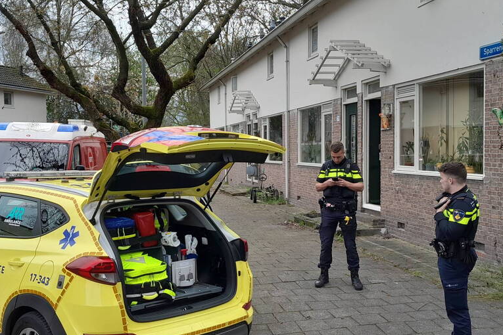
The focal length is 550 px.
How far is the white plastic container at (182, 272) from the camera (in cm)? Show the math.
Endpoints: (183, 259), (183, 287)
Actual span ≈ 21.7 cm
Apparent span = 287 − 259 = 28 px
Distance from the camera = focal length × actual span / apparent span = 550 × 21.7 / 28 = 426.2 cm
